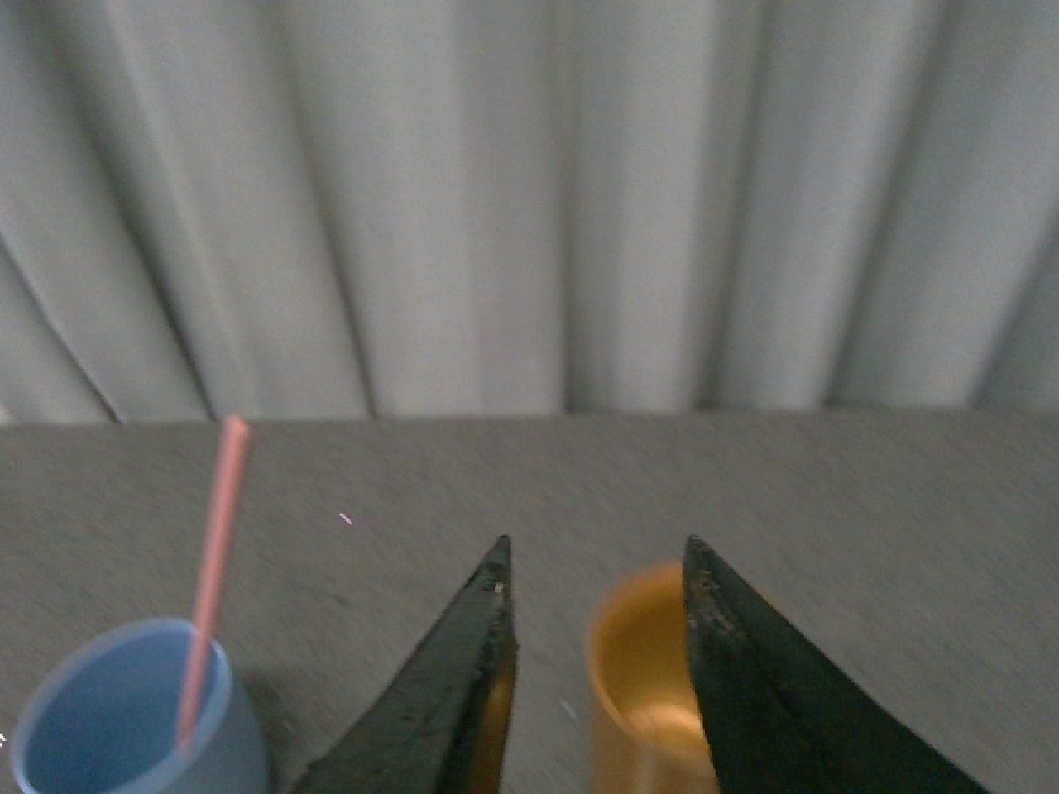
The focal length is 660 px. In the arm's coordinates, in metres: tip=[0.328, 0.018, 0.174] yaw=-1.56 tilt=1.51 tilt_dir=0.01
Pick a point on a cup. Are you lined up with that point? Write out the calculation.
Cup: at (141, 712)
Where the gripper would land, going straight down: below the picture
Offset right in the picture ≈ -0.196 m
Offset up in the picture ≈ 0.096 m
Picture right, in the arm's axes = (cos(yaw), sin(yaw)) = (cos(-1.56), sin(-1.56)) = (0.011, -1.000)
Picture up, in the arm's axes = (-sin(yaw), cos(yaw)) = (1.000, 0.011)
Move = offset right * picture right + offset up * picture up = -0.196 * (0.011, -1.000) + 0.096 * (1.000, 0.011) = (0.094, 0.197) m
New position = tip + move = (0.328, 0.018) + (0.094, 0.197) = (0.422, 0.215) m
Length of the move = sqrt(0.094^2 + 0.197^2) = 0.218 m
Lined up (within 0.02 m)? 0.218 >= 0.02, so no
